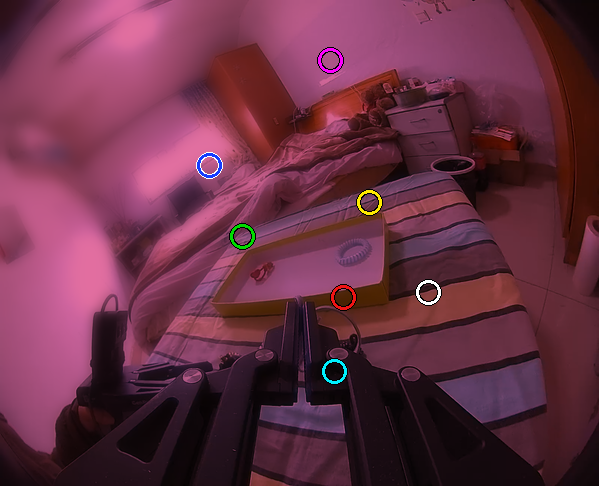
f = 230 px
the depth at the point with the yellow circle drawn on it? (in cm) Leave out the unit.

44.5

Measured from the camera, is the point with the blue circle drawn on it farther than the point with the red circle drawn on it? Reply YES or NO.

YES

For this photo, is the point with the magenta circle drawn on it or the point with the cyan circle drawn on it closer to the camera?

point with the cyan circle drawn on it

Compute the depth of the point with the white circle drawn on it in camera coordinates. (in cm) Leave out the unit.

21.4

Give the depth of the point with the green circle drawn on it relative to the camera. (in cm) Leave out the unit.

65.5

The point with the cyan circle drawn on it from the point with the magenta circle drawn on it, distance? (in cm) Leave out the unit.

233.4

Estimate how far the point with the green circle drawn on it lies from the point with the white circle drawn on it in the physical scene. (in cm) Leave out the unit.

53.8

